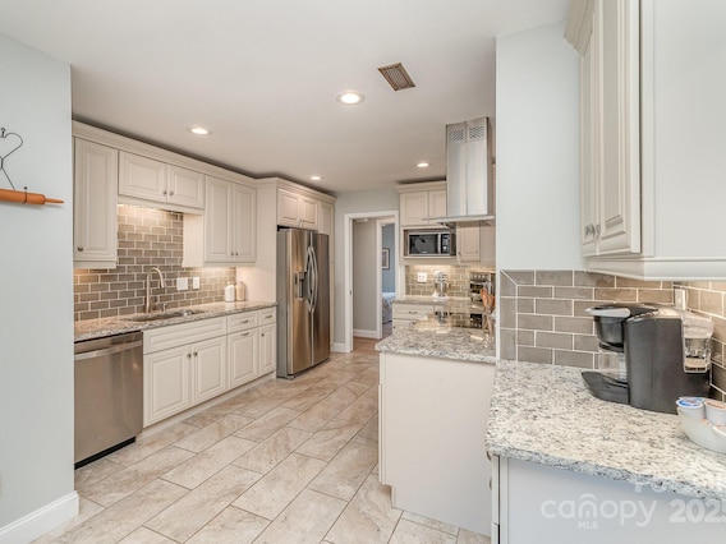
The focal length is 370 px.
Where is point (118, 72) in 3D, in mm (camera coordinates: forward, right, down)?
(2007, -1358, -1109)

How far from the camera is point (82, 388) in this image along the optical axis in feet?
7.58

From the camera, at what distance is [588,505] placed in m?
0.97

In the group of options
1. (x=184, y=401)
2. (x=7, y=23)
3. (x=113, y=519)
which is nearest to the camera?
(x=7, y=23)

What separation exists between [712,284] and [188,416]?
11.7ft

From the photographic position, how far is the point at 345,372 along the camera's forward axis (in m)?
4.52

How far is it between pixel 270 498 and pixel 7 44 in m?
2.65

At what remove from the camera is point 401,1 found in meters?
1.49

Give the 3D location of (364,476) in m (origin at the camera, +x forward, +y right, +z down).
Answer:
(2.30, 0.01, 1.29)

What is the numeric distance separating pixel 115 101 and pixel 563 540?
315 centimetres

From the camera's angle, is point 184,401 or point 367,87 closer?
point 367,87

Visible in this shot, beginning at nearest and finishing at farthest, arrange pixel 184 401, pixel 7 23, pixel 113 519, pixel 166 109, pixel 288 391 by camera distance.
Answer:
pixel 7 23 → pixel 113 519 → pixel 166 109 → pixel 184 401 → pixel 288 391

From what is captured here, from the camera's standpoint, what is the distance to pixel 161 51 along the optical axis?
1.81 meters

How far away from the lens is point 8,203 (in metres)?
1.69

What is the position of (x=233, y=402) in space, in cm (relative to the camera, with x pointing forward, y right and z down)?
(354, -127, 127)

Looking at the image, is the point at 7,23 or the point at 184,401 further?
the point at 184,401

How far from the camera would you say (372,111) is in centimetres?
257

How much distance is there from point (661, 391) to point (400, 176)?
3.79m

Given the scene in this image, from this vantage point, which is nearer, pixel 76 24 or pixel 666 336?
pixel 666 336

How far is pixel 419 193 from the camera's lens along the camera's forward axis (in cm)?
472

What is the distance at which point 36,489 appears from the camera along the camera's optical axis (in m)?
1.79

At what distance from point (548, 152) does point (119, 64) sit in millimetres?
2222

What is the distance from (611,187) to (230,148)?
3.13 metres
